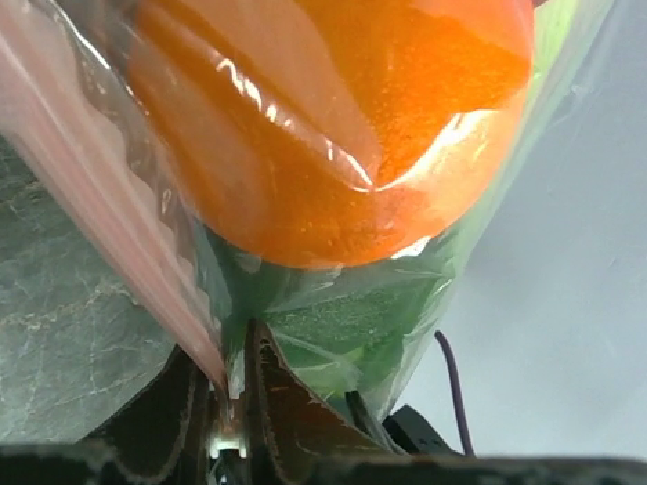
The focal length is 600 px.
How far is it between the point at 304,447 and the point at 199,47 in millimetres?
82

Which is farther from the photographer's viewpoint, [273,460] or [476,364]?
[476,364]

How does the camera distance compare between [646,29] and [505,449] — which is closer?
[646,29]

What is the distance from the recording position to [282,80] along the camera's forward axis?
12.4 cm

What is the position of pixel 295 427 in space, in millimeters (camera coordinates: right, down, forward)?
(-4, 25, 82)

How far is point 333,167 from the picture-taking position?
5.12 inches

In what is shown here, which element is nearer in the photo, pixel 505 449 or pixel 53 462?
pixel 53 462

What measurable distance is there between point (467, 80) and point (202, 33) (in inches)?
2.26

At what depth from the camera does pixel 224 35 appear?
0.12m

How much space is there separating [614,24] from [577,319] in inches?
11.34

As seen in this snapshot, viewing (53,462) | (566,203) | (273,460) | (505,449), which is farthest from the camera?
(505,449)

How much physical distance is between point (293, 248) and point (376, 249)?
19mm

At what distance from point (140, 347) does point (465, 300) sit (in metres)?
0.52

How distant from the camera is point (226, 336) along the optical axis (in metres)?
0.13

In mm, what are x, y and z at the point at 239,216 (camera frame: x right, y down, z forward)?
(-19, -6, 130)

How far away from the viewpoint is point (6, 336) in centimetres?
17.8

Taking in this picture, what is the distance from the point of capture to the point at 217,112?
12.4 centimetres

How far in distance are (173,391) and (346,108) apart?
69mm

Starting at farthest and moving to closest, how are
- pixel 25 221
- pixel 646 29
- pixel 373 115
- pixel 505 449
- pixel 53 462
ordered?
1. pixel 505 449
2. pixel 646 29
3. pixel 25 221
4. pixel 373 115
5. pixel 53 462

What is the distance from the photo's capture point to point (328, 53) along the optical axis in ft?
0.41

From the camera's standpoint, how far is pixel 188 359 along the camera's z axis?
0.11m

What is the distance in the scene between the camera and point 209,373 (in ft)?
0.34

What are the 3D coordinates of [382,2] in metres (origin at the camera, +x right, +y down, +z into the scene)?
(0.011, -0.049, 0.125)
